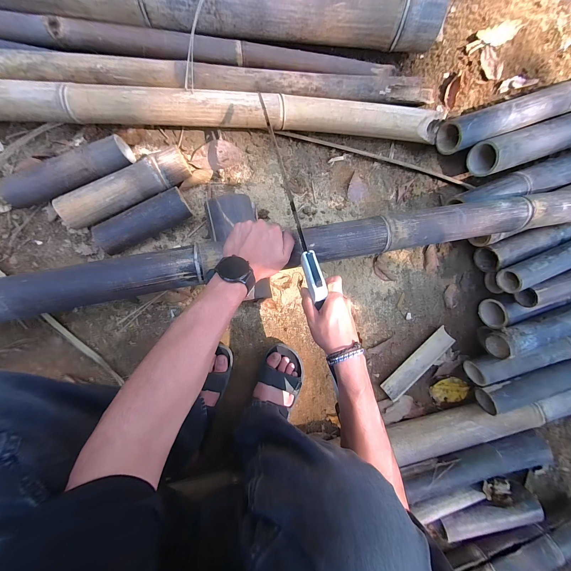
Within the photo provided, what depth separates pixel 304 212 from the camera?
57.5cm

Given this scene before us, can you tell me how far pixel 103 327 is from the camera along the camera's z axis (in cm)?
52.5

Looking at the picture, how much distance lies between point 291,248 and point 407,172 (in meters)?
0.418

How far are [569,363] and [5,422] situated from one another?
100.7cm

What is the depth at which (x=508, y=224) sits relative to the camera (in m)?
0.496

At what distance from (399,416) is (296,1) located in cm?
93.2

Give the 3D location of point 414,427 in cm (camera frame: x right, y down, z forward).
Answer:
(31.1, 34.2, 59.6)

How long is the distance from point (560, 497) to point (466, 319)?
1.967 ft

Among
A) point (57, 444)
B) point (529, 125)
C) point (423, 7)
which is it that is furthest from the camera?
point (529, 125)

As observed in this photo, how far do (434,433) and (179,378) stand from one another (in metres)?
0.624

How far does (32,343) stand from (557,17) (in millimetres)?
1441

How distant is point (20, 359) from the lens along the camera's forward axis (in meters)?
0.487

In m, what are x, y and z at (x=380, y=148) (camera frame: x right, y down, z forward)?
(0.230, -0.329, 0.601)

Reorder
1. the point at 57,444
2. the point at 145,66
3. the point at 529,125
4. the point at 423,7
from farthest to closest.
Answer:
the point at 529,125
the point at 423,7
the point at 145,66
the point at 57,444

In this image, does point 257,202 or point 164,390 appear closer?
point 164,390

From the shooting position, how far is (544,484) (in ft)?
2.327

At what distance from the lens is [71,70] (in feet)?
1.437

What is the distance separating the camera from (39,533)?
15.6 cm

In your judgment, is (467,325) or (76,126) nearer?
(76,126)

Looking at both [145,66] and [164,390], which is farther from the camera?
[145,66]

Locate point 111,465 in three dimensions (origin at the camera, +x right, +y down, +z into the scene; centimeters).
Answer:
(-14.2, 14.8, 20.2)

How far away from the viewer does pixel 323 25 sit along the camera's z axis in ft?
1.630

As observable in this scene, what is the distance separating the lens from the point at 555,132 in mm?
561
